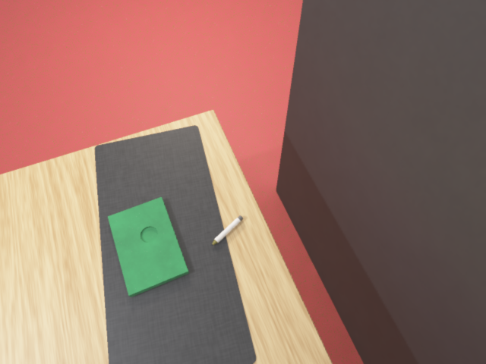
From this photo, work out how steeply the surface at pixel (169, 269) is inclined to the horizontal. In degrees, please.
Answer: 0
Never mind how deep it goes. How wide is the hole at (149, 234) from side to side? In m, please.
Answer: 0.039
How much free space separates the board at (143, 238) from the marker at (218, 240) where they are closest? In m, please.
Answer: 0.065
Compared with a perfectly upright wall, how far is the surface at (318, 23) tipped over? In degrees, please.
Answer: 0
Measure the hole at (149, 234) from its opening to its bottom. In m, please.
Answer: 0.005
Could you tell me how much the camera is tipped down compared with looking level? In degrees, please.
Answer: 60
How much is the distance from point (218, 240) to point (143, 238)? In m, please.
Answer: 0.166
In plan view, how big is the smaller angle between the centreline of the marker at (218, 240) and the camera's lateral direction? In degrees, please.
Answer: 46
